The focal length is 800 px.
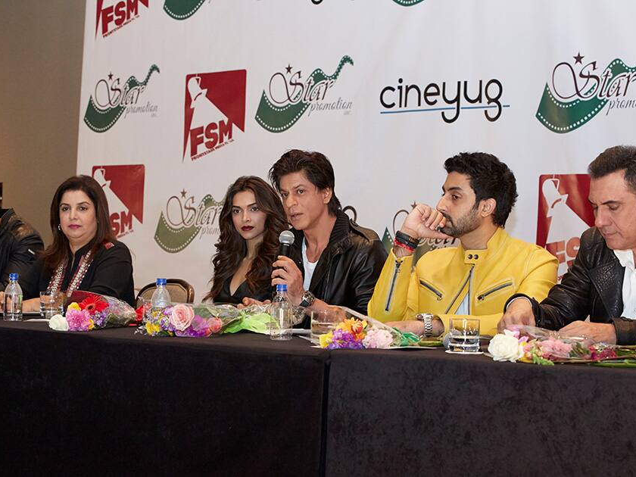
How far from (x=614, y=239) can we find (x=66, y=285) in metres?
2.22

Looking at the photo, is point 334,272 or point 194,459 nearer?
point 194,459

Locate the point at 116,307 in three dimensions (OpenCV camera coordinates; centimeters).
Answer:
(-61, 21, 245)

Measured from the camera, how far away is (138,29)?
4.77 meters

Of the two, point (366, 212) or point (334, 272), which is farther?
point (366, 212)

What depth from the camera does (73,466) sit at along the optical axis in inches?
80.3

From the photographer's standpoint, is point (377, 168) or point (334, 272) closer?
point (334, 272)

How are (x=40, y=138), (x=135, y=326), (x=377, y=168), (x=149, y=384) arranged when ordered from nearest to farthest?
(x=149, y=384) < (x=135, y=326) < (x=377, y=168) < (x=40, y=138)

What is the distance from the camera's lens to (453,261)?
2928 mm

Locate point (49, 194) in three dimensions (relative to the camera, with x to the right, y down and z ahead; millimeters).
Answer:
(-1929, -318, 5788)

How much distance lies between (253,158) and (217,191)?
287 millimetres

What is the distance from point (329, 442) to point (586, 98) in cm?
231

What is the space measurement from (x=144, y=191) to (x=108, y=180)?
0.93ft

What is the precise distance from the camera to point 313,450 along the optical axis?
1684mm

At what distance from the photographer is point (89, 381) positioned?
2.04 meters

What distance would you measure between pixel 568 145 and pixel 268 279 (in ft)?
4.63

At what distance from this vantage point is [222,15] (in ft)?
14.6

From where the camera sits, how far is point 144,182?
4.65 metres

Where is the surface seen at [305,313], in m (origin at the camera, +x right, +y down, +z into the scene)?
(-0.04, 0.25, 2.65)

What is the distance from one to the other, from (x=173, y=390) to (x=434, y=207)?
6.71 ft

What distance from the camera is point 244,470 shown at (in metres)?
1.77

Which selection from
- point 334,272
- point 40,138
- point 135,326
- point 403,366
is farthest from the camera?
point 40,138

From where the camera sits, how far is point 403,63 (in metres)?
3.85
